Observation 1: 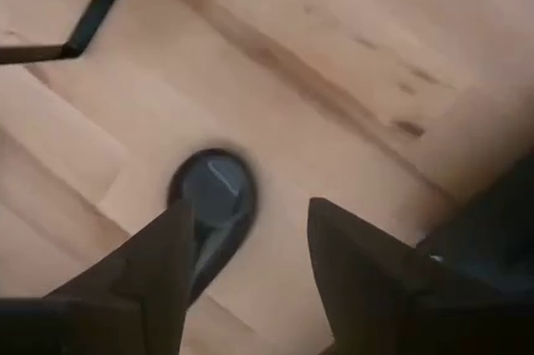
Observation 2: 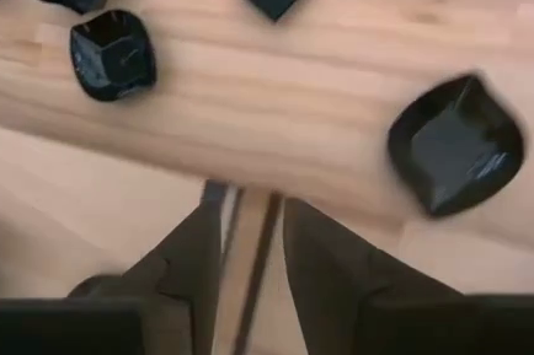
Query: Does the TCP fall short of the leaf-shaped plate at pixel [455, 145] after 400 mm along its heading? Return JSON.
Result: {"estimate": false}
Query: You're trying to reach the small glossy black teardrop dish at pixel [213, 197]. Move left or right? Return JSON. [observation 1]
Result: {"estimate": "left"}
